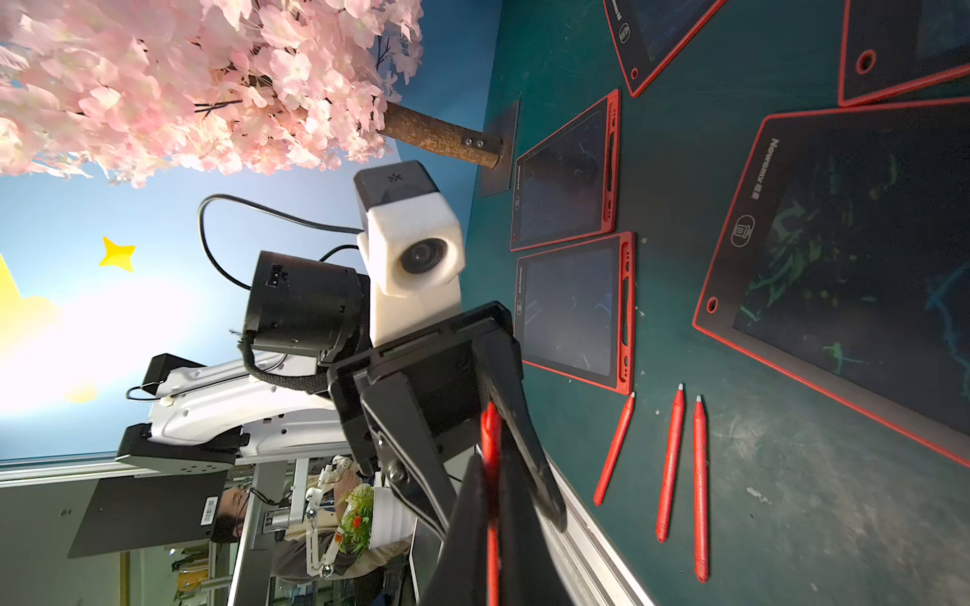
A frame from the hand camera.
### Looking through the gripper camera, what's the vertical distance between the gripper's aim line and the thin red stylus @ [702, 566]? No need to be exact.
Just 19 cm down.

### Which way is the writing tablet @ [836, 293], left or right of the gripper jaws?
For the writing tablet @ [836, 293], it's right.

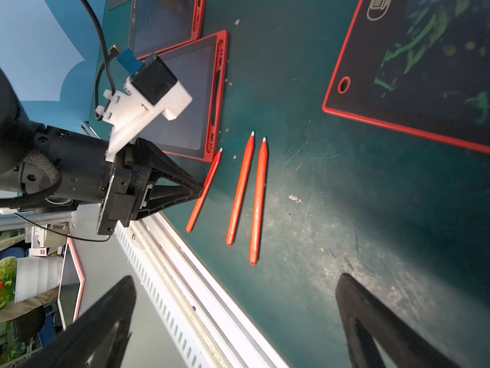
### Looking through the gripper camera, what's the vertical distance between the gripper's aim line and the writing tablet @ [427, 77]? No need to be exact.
Just 8 cm up.

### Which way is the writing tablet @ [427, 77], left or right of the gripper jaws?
For the writing tablet @ [427, 77], it's right.

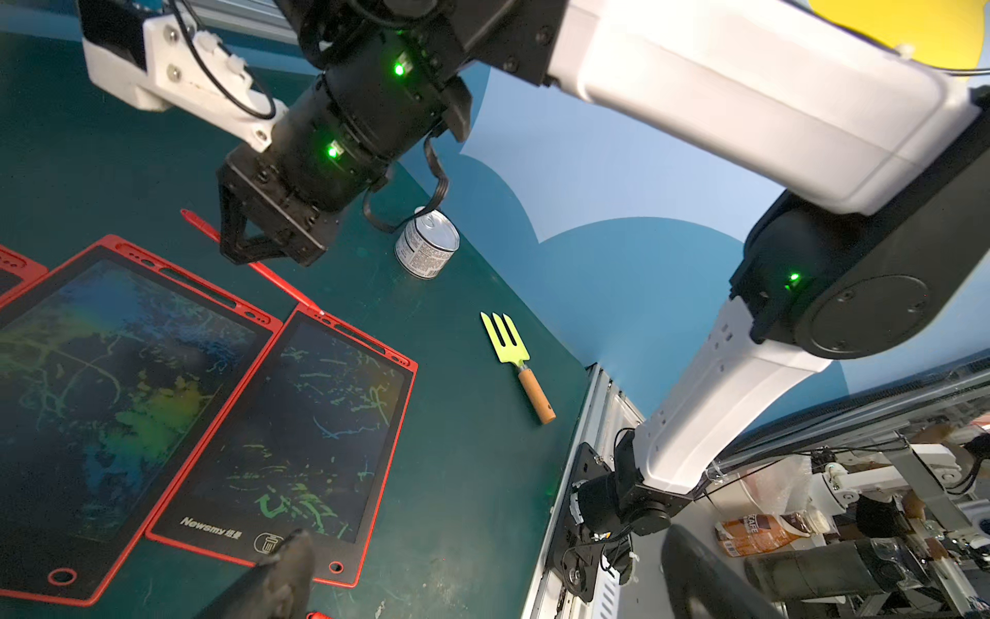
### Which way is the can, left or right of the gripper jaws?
For the can, it's left.

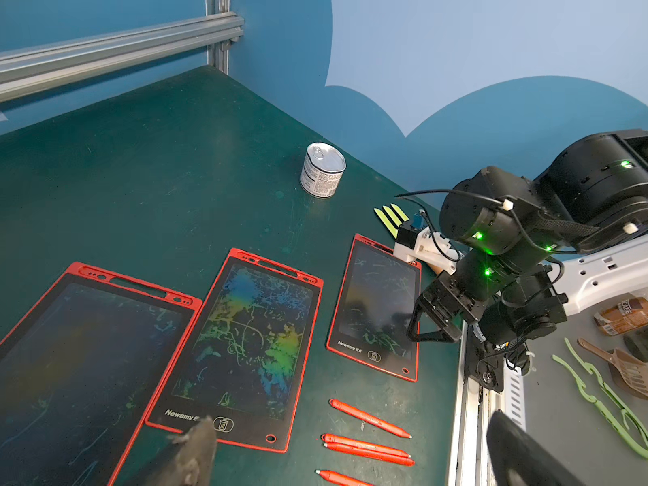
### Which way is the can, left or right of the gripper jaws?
For the can, it's left.

